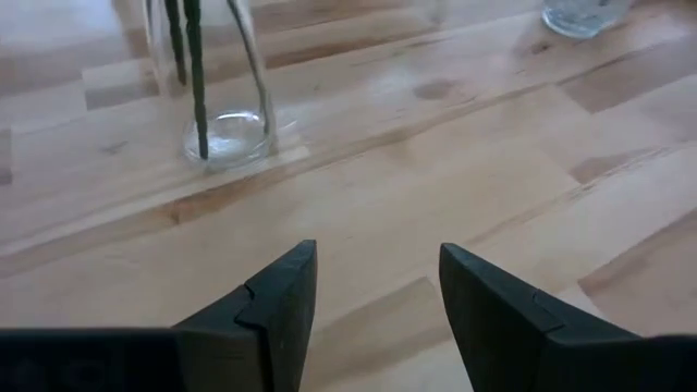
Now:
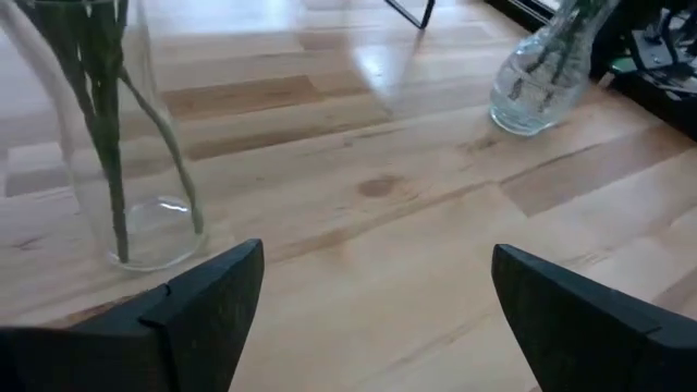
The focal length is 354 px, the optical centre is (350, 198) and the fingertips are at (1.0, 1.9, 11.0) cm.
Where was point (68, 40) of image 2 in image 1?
out of view
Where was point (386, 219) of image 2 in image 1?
[444, 119]
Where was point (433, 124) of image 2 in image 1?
[484, 32]
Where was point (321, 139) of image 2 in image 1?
[372, 50]
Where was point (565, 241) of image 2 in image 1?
[635, 134]
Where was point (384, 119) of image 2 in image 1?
[433, 29]
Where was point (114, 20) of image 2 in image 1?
out of view
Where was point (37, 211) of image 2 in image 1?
[118, 121]
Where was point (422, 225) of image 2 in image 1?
[481, 124]
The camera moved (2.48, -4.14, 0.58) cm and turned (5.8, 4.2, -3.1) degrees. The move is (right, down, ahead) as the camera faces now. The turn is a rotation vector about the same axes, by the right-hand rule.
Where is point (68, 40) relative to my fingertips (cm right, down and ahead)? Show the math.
Same point in image 1: out of view, so can't triangulate
Estimated depth: about 12.0 cm
Right of the camera = (x - centre x) * depth / focal length = (68 - 350) * 12.0 / 354 = -9.6 cm
Down from the camera = (y - centre y) * depth / focal length = (40 - 198) * 12.0 / 354 = -5.4 cm
From the fingertips = (right, down, depth) - fingertips = (-9.6, -5.4, 12.0) - (1.0, 1.9, 11.0) = (-10.6, -7.3, 1.0) cm
Would closing now pinch that exact spot? no
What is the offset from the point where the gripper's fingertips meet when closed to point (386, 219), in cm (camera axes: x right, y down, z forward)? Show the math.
Same point in image 1: (444, 119)
Lens distortion: small
Without the rotation = (444, 119) rotated by (-5.8, -4.2, 3.1) degrees = (418, 161)
Disparity in y = 161 - 219 = -58 px
Pixels from centre = 161 - 198 = -37 px
Depth = (focal length * move down - pixels from centre * move ahead) / disparity = (354 * (-4.14) - (-37) * 0.58) / (-58) = (-1465.56 - (-21.46)) / (-58) = -1444.1 / (-58) = 24.9 cm
Right of the camera = (x - centre x) * depth / focal length = (386 - 350) * 24.9 / 354 = 2.5 cm
Down from the camera = (y - centre y) * depth / focal length = (219 - 198) * 24.9 / 354 = 1.5 cm
From the fingertips = (right, down, depth) - fingertips = (2.5, 1.5, 24.9) - (1.0, 1.9, 11.0) = (1.5, -0.4, 13.9) cm
Would closing now pinch that exact spot? no
